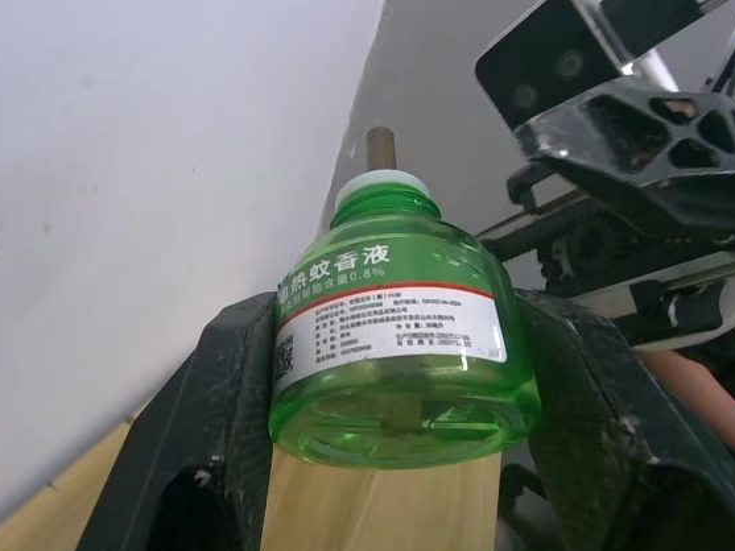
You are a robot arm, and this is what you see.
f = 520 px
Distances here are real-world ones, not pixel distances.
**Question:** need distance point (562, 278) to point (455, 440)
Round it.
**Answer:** 7 cm

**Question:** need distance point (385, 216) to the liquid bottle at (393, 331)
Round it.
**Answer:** 2 cm

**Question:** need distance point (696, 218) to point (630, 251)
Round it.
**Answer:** 4 cm

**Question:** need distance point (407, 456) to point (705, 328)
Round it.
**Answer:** 9 cm

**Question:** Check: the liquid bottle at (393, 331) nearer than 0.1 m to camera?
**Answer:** Yes

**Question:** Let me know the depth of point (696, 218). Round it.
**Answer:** 9 cm

